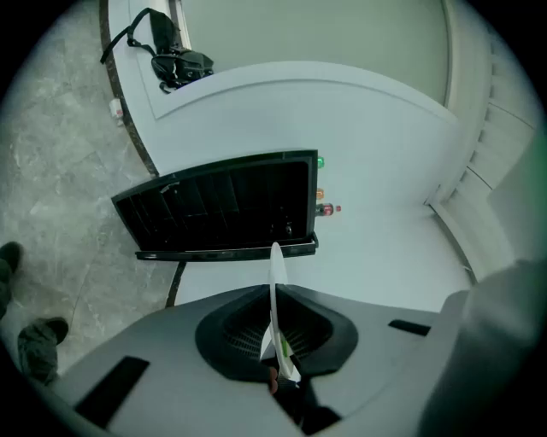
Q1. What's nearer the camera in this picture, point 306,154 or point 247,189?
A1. point 306,154

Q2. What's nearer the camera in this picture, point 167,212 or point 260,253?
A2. point 260,253

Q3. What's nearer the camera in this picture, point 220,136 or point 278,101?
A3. point 278,101

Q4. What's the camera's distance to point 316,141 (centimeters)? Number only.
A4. 65.3

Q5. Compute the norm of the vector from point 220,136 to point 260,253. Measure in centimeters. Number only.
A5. 67.1

